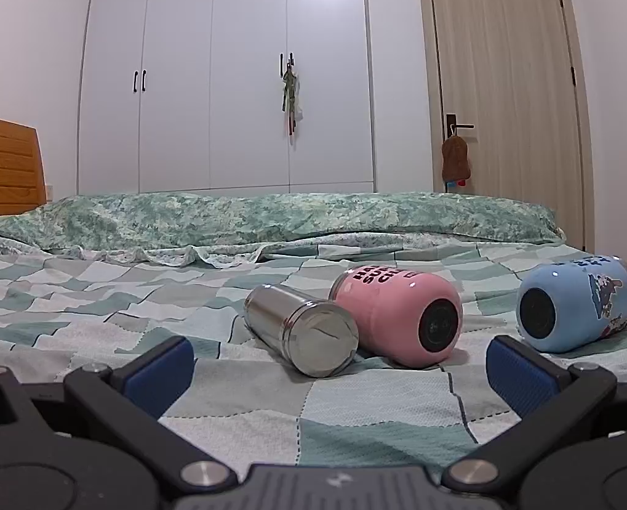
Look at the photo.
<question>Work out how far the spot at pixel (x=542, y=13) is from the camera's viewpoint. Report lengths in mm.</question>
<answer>The depth is 2159mm.</answer>
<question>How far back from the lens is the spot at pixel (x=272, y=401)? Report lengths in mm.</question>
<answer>Estimated at 312mm.</answer>
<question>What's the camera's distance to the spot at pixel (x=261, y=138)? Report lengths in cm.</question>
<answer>Looks like 236.9cm.</answer>
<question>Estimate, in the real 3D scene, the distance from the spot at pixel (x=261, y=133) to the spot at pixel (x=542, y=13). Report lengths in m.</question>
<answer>It comes to 1.776m.</answer>
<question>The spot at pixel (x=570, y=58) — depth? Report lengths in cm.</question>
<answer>217.2cm.</answer>
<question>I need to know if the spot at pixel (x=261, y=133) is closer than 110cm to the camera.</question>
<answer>No</answer>
